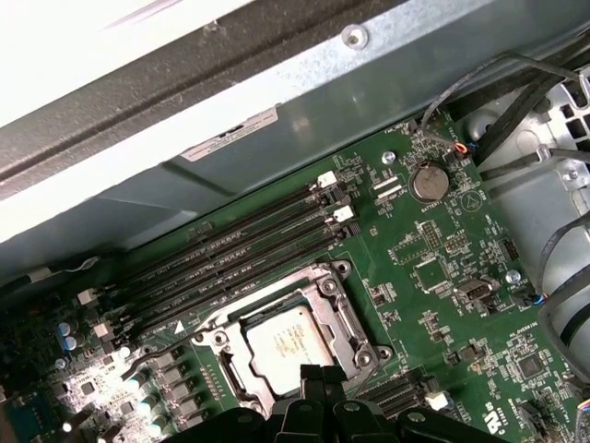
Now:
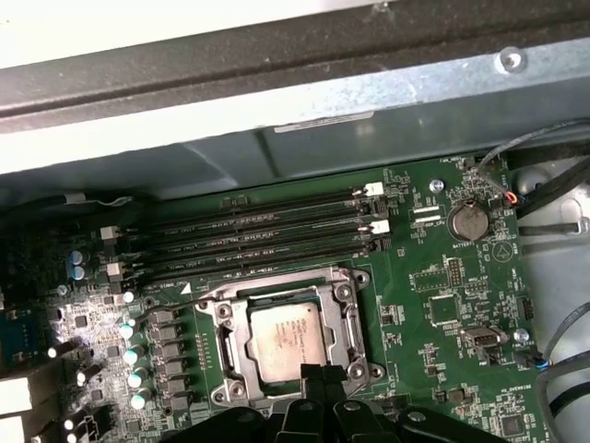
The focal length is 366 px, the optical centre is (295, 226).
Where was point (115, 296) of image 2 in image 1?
[113, 354]
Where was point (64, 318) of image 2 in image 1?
[70, 390]
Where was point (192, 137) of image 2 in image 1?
[73, 203]
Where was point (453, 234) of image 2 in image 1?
[418, 199]
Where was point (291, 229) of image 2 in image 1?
[261, 240]
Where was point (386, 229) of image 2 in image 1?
[350, 214]
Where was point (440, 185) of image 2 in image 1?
[391, 155]
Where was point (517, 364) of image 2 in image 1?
[517, 305]
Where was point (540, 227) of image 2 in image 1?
[502, 167]
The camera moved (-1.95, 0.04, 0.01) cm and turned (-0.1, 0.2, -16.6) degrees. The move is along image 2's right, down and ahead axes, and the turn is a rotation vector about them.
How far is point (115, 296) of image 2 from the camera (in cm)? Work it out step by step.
Match in image 1: (113, 354)
Lens distortion: small
Without the rotation = (113, 354) rotated by (0.1, -0.2, 16.6) degrees = (83, 296)
Disparity in x = 83 - 115 = -32 px
Pixels from centre = 83 - 295 = -212 px
Depth = (focal length × move right - pixels from centre × move ahead) / disparity = (366 × (-1.95) - (-212) × 0.01) / (-32) = (-713.7 - (-2.12)) / (-32) = -711.58 / (-32) = 22.2 cm
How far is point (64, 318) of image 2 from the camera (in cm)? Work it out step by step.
Match in image 1: (70, 390)
Lens distortion: small
Without the rotation = (70, 390) rotated by (0.1, -0.2, 16.6) degrees = (31, 318)
Disparity in x = 31 - 64 = -33 px
Pixels from centre = 31 - 295 = -264 px
Depth = (focal length × move right - pixels from centre × move ahead) / disparity = (366 × (-1.95) - (-264) × 0.01) / (-33) = (-713.7 - (-2.64)) / (-33) = -711.06 / (-33) = 21.5 cm
